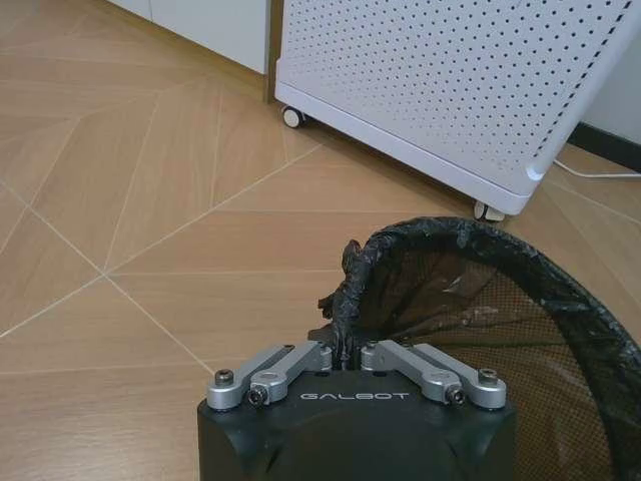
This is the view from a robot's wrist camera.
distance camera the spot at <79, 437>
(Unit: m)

0.410 m

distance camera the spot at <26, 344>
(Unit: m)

0.466 m

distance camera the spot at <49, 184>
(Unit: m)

0.660 m

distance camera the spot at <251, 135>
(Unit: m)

0.839 m

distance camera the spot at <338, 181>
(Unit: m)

0.771 m

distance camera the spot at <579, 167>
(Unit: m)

0.941 m

